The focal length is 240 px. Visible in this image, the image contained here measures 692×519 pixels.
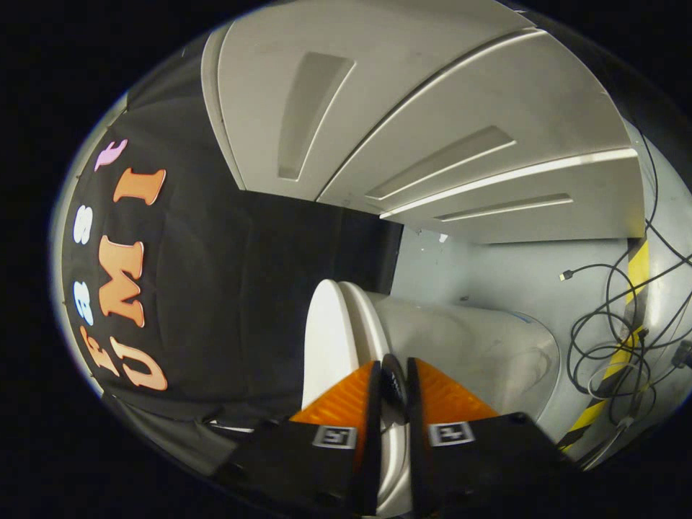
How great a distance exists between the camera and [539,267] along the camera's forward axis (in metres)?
0.259

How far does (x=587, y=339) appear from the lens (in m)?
0.153

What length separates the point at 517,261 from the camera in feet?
0.990

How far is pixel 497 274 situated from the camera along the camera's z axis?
339mm

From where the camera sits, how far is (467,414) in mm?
65

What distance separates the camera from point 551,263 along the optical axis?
0.239 meters
